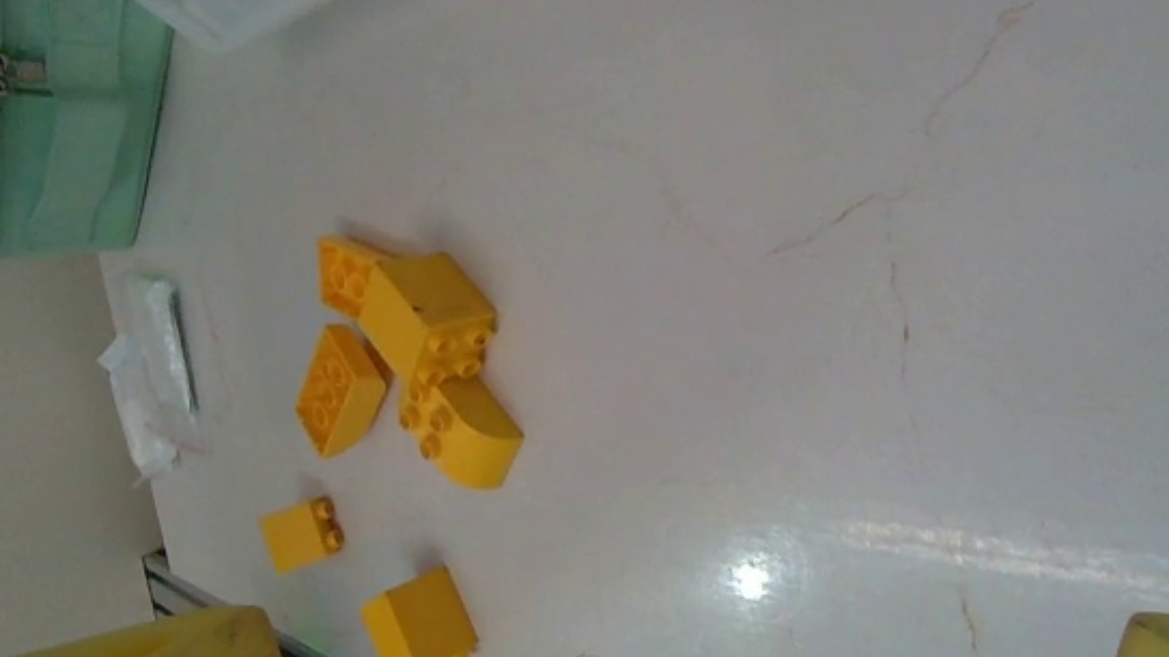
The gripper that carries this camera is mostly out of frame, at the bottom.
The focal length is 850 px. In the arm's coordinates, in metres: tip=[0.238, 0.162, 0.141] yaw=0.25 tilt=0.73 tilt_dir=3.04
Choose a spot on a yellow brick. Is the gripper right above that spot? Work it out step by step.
Yellow brick: pixel (418, 623)
Spot straight below the gripper: (1064, 397)
Error right in the picture ≈ -0.249 m
Error up in the picture ≈ -0.148 m
Picture right, in the arm's axes = (cos(yaw), sin(yaw)) = (cos(0.25), sin(0.25)) = (0.969, 0.247)
Picture up, in the arm's axes = (-sin(yaw), cos(yaw)) = (-0.247, 0.969)
Move = error right × picture right + error up × picture up = -0.249 × (0.969, 0.247) + (-0.148) × (-0.247, 0.969) = (-0.205, -0.205) m
Goal = tip + move = (0.238, 0.162) + (-0.205, -0.205) = (0.033, -0.043) m
Distance to move = √((-0.205)² + (-0.205)²) = 0.290 m
Lined up (within 0.02 m)? 0.290 ≥ 0.02, so no
